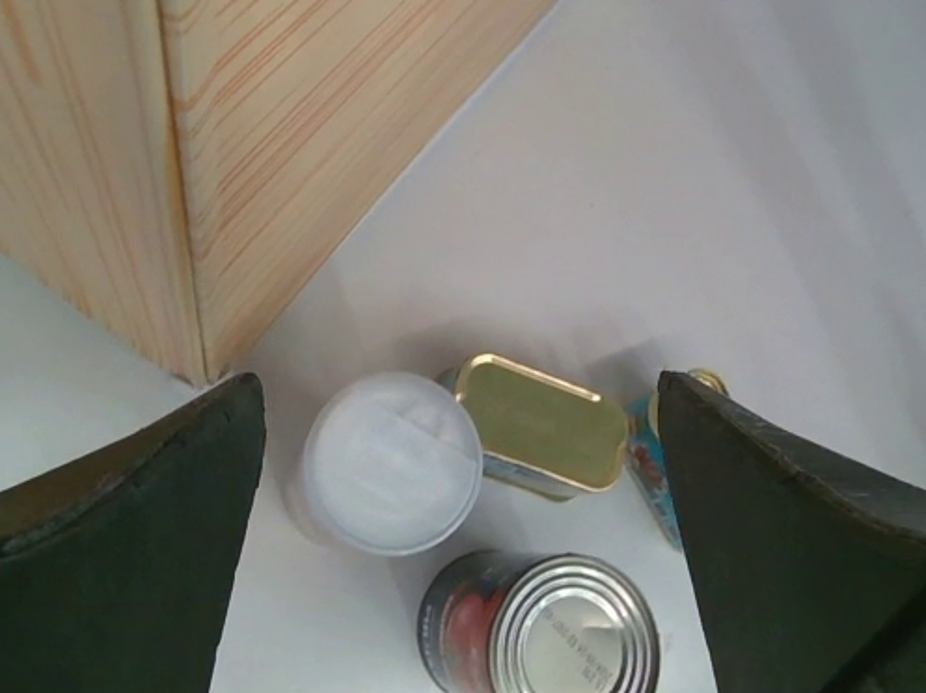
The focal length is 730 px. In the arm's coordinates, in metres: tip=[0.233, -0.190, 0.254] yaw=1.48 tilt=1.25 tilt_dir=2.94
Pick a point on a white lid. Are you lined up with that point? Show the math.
White lid: at (392, 457)
Going straight down, the gripper lands at: (358, 472)
Error right in the image: about 0.012 m
Error up in the image: about 0.006 m
Image right, in the arm's axes = (cos(yaw), sin(yaw)) = (cos(1.48), sin(1.48)) = (0.091, 0.996)
Image up, in the arm's axes = (-sin(yaw), cos(yaw)) = (-0.996, 0.091)
Move = error right * image right + error up * image up = 0.012 * (0.091, 0.996) + 0.006 * (-0.996, 0.091) = (-0.005, 0.012) m
Goal = tip + move = (0.233, -0.190) + (-0.005, 0.012) = (0.228, -0.178) m
Length of the move = sqrt((-0.005)^2 + 0.012^2) = 0.013 m
Lined up (within 0.02 m)? 0.013 < 0.02, so yes
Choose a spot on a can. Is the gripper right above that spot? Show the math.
Can: at (541, 639)
Going straight down, the gripper lands at: (358, 472)
Error right in the image: about 0.076 m
Error up in the image: about -0.058 m
Image right, in the arm's axes = (cos(yaw), sin(yaw)) = (cos(1.48), sin(1.48)) = (0.091, 0.996)
Image up, in the arm's axes = (-sin(yaw), cos(yaw)) = (-0.996, 0.091)
Move = error right * image right + error up * image up = 0.076 * (0.091, 0.996) + (-0.058) * (-0.996, 0.091) = (0.065, 0.070) m
Goal = tip + move = (0.233, -0.190) + (0.065, 0.070) = (0.298, -0.120) m
Length of the move = sqrt(0.065^2 + 0.070^2) = 0.096 m
Lined up (within 0.02 m)? 0.096 >= 0.02, so no
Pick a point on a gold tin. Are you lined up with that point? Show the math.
Gold tin: at (552, 434)
Going straight down, the gripper lands at: (358, 472)
Error right in the image: about 0.109 m
Error up in the image: about 0.031 m
Image right, in the arm's axes = (cos(yaw), sin(yaw)) = (cos(1.48), sin(1.48)) = (0.091, 0.996)
Image up, in the arm's axes = (-sin(yaw), cos(yaw)) = (-0.996, 0.091)
Move = error right * image right + error up * image up = 0.109 * (0.091, 0.996) + 0.031 * (-0.996, 0.091) = (-0.021, 0.111) m
Goal = tip + move = (0.233, -0.190) + (-0.021, 0.111) = (0.212, -0.079) m
Length of the move = sqrt((-0.021)^2 + 0.111^2) = 0.113 m
Lined up (within 0.02 m)? 0.113 >= 0.02, so no
